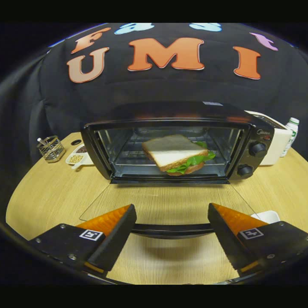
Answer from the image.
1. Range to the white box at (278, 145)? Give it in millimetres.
about 258 mm
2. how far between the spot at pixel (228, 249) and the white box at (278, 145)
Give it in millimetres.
about 360 mm
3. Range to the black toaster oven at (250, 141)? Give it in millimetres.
about 195 mm
